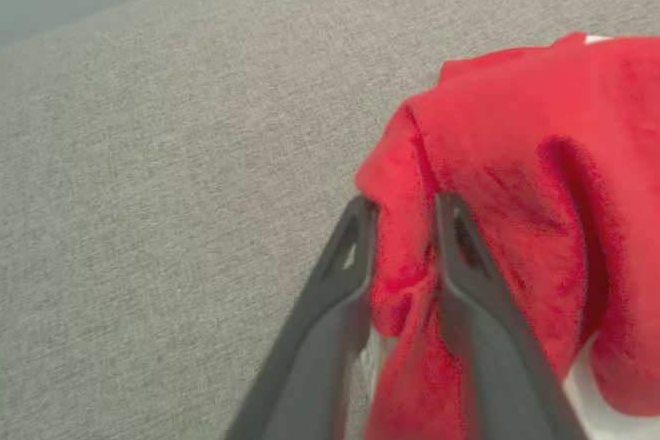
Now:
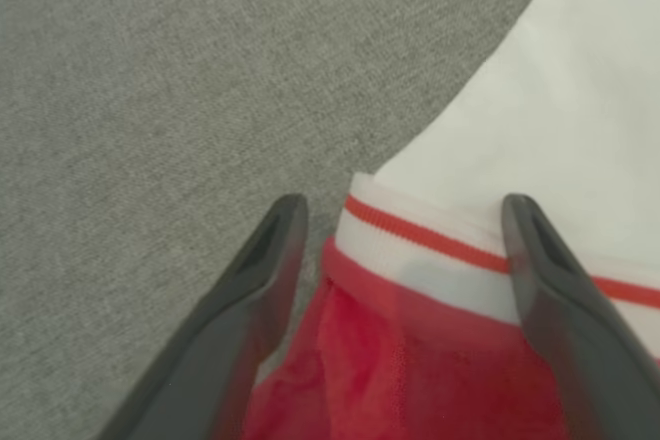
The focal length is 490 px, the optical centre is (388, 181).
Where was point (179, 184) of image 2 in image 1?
[284, 90]
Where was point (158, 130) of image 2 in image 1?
[274, 66]
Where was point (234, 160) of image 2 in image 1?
[316, 81]
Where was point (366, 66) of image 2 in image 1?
[391, 47]
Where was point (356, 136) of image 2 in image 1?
[382, 75]
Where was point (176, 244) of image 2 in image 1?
[280, 114]
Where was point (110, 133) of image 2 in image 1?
[245, 66]
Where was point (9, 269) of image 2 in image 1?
[178, 122]
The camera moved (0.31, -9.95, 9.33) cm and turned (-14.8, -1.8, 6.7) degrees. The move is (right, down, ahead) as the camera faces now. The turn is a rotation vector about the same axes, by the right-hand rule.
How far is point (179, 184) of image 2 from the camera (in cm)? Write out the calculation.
In image 1: (284, 90)
Lens distortion: small
Without the rotation = (284, 90) rotated by (14.8, 1.8, -6.7) degrees = (274, -36)
Shift in y = -36 - 184 = -220 px
Pixels from centre = -36 - 181 = -217 px
Depth = (focal length * move down - pixels from centre * move ahead) / shift = (490 * (-9.95) - (-217) * 9.33) / (-220) = (-4875.5 - (-2024.61)) / (-220) = -2850.89 / (-220) = 13.0 cm
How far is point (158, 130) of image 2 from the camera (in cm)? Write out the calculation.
In image 1: (274, 66)
Lens distortion: small
Without the rotation = (274, 66) rotated by (14.8, 1.8, -6.7) degrees = (258, -63)
Shift in y = -63 - 130 = -193 px
Pixels from centre = -63 - 181 = -244 px
Depth = (focal length * move down - pixels from centre * move ahead) / shift = (490 * (-9.95) - (-244) * 9.33) / (-193) = (-4875.5 - (-2276.52)) / (-193) = -2598.98 / (-193) = 13.5 cm
